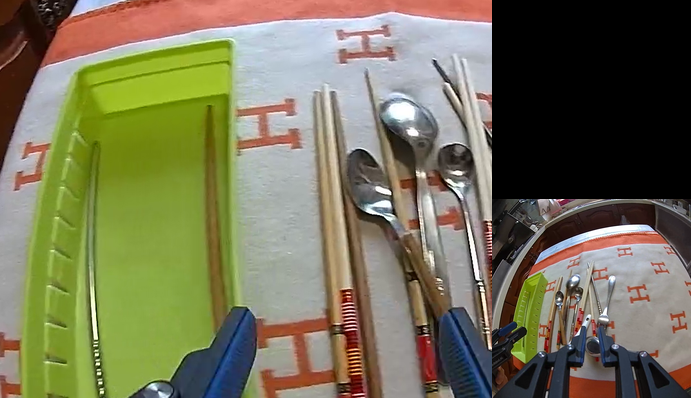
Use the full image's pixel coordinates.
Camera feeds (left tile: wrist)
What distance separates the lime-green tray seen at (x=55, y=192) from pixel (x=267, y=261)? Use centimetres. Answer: Roughly 13.3 cm.
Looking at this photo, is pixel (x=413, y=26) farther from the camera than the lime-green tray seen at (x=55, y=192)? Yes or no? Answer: Yes.
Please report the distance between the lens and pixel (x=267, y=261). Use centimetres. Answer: Roughly 21.7 cm.
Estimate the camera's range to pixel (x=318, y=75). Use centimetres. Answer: Roughly 28.4 cm.
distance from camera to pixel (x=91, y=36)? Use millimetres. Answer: Roughly 350 mm.
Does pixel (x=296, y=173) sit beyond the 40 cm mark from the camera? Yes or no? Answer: No.
